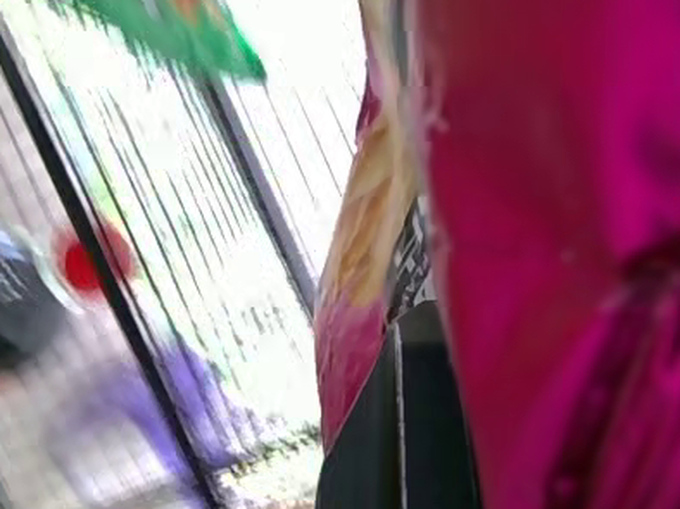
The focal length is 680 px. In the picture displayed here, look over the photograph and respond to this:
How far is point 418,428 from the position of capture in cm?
6.6

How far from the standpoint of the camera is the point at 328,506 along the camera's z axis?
0.235ft

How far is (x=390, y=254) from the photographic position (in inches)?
4.44

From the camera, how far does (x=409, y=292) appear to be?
10.1 cm

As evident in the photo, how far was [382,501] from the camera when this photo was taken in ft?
0.21
